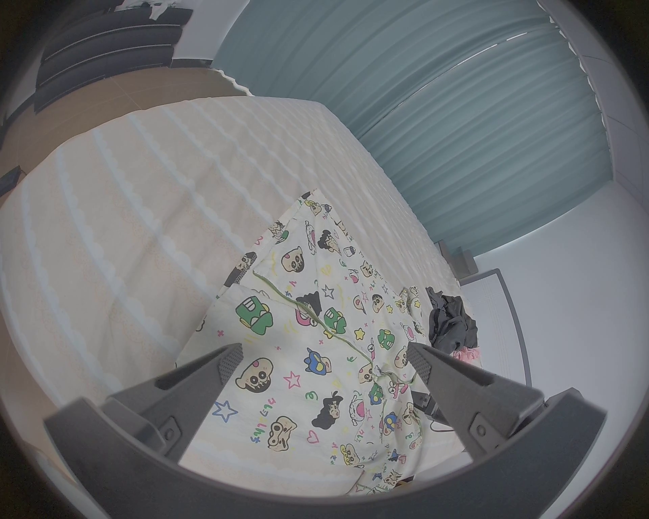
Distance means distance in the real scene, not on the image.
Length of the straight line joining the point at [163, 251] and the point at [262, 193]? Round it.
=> 0.19 m.
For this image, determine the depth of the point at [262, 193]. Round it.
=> 0.30 m.
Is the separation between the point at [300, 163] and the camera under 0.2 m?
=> No.
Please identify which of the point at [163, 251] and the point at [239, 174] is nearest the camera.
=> The point at [163, 251].
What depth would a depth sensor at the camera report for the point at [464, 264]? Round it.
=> 1.52 m.
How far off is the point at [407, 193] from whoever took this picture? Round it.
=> 1.40 m.
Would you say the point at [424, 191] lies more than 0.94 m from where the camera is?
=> Yes.
